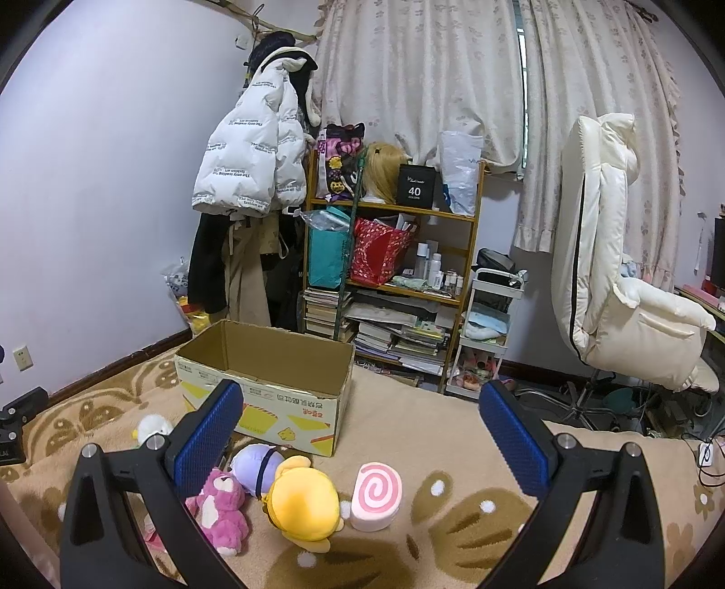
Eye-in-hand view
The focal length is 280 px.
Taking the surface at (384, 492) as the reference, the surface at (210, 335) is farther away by 16.7 cm.
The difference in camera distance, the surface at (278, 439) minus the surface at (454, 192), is -60.3 cm.
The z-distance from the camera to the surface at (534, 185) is 91.0 cm.
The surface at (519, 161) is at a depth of 93.8 cm.
